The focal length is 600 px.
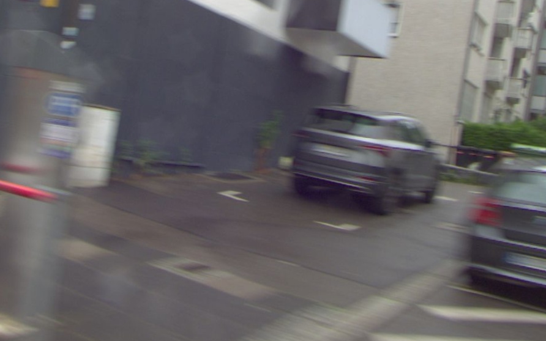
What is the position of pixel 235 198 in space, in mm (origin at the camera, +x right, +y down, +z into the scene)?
(-601, 426, 9586)

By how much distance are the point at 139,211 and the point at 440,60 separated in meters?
21.1

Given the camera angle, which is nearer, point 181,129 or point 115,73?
point 115,73

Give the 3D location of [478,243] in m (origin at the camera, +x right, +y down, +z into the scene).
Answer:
(2.01, 0.68, 6.28)

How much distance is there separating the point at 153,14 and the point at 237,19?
2.38 metres

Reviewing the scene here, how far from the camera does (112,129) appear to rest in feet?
27.4

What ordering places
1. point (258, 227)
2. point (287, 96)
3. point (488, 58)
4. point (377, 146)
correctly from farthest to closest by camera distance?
1. point (488, 58)
2. point (287, 96)
3. point (377, 146)
4. point (258, 227)

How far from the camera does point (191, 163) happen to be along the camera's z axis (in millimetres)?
10699

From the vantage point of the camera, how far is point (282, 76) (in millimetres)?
12922

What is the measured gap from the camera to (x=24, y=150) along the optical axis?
3557 mm

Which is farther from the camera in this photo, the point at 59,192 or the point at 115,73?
the point at 115,73

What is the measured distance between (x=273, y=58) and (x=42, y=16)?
5948mm

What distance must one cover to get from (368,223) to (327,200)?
1.53 meters

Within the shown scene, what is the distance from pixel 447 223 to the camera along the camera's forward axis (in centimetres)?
1049

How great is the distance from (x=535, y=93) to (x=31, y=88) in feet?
135

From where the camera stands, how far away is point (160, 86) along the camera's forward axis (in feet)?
31.2

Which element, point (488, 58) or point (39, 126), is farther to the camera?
point (488, 58)

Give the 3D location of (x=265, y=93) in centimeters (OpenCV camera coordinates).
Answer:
(-17, -155, 1245)

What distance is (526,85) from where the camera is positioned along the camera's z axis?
34128 millimetres

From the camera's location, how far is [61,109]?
12.0 feet

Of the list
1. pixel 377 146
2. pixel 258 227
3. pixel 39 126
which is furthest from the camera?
pixel 377 146

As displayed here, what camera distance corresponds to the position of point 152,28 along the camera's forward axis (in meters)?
9.13

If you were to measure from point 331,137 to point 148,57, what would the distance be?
3.14m
